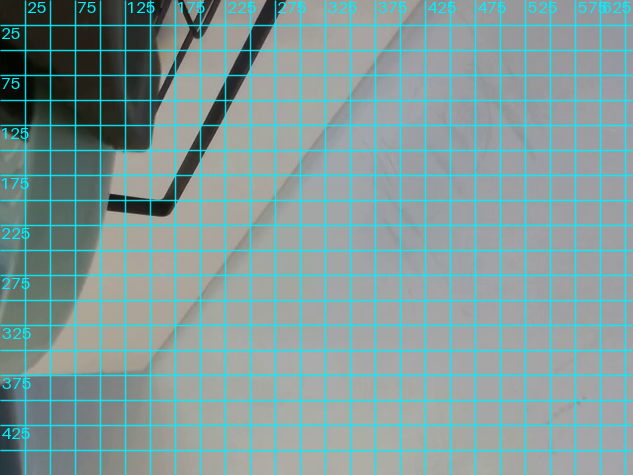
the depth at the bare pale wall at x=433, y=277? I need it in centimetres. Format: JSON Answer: {"answer_cm": 41.8}
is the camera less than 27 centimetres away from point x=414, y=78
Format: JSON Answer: {"answer": false}
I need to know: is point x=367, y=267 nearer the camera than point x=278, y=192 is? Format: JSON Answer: {"answer": true}
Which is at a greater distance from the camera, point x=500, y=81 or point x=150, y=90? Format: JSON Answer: {"answer": "point x=500, y=81"}
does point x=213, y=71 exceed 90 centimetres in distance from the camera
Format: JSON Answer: {"answer": false}
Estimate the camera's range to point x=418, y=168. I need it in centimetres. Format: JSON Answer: {"answer_cm": 44.5}
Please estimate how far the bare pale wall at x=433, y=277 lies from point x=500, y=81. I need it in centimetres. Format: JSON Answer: {"answer_cm": 13.9}
